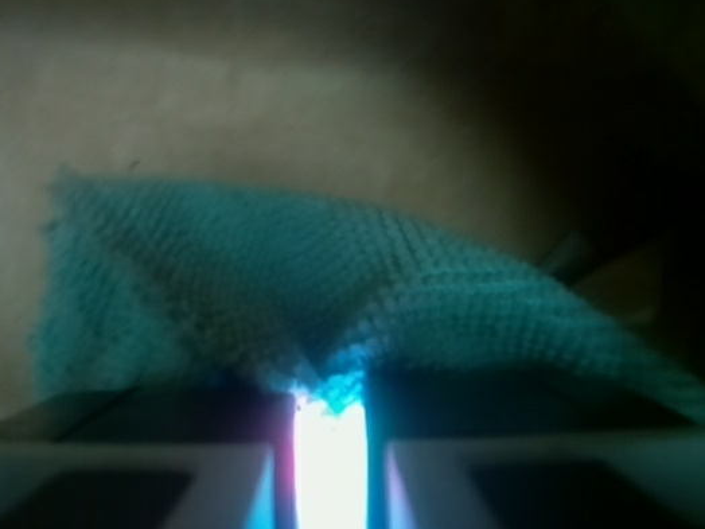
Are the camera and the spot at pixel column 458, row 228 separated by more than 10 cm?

No.

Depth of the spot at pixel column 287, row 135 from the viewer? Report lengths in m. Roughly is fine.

0.08 m.

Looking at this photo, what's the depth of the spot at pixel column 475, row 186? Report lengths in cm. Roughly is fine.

8 cm.

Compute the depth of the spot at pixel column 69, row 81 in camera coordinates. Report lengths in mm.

68 mm.

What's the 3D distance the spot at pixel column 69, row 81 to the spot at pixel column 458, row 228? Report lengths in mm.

74 mm.

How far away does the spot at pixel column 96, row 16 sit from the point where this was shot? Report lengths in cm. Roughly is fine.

7 cm.

